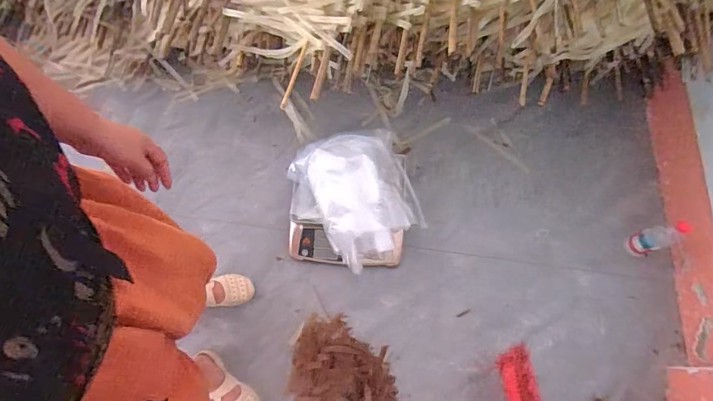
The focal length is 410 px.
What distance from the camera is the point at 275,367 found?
1.146m

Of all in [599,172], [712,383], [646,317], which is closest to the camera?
[712,383]

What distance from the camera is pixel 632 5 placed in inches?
44.06

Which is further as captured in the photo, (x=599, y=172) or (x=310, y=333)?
(x=599, y=172)

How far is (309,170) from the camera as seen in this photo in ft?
3.838

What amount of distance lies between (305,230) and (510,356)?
2.200 feet

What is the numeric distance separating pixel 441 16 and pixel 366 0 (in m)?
0.218

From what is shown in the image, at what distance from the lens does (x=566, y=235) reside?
4.409ft

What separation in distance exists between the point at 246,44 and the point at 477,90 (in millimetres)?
836

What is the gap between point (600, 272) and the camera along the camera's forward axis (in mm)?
1295

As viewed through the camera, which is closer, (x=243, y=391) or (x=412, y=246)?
(x=243, y=391)

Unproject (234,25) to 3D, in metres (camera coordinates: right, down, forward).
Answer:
(-0.394, -0.565, 1.315)

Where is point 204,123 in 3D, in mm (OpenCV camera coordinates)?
(-552, -281, 1482)

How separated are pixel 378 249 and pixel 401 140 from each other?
46.5 centimetres

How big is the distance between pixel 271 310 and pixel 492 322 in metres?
0.656

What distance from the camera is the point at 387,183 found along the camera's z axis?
1177 mm

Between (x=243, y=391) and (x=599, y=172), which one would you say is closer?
(x=243, y=391)

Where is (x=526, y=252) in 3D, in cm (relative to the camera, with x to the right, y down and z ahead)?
(54.5, 16.7, 130.5)

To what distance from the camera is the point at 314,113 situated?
1459 mm

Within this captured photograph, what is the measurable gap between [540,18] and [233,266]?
1.131 metres

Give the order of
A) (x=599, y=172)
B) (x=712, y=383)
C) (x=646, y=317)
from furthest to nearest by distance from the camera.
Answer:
(x=599, y=172)
(x=646, y=317)
(x=712, y=383)

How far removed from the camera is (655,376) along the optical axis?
1178 mm

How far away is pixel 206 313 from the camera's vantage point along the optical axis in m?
1.199
